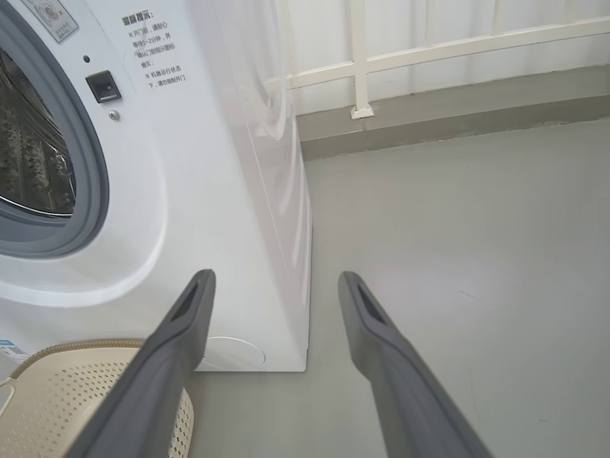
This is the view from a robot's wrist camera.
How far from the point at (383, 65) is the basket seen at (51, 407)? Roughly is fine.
115 centimetres
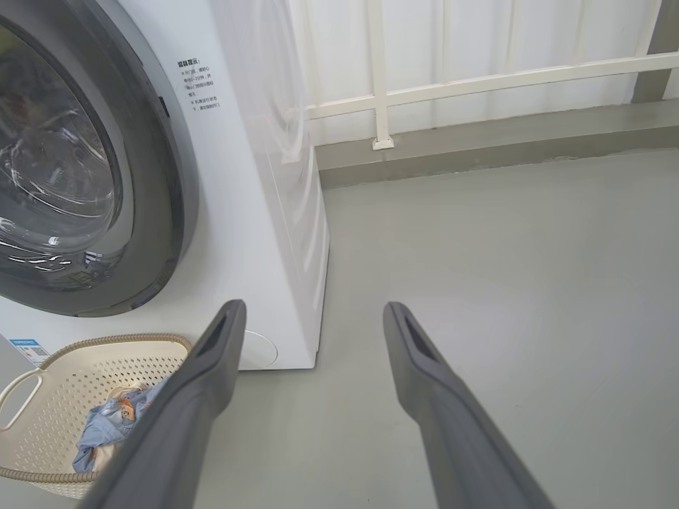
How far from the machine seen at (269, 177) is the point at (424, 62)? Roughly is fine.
92 centimetres
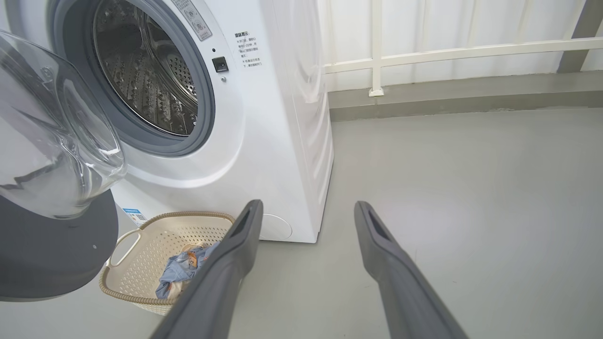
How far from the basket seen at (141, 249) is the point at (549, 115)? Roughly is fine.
147 centimetres
